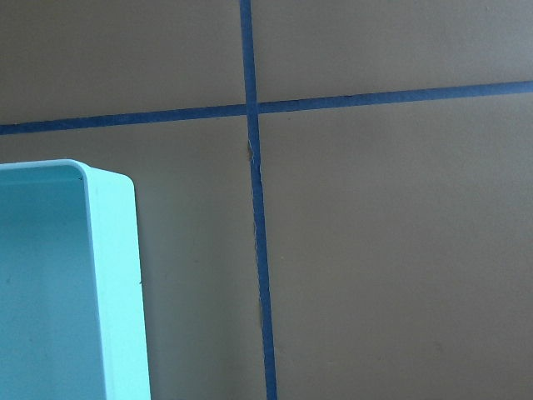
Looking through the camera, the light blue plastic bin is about 375 millimetres away.
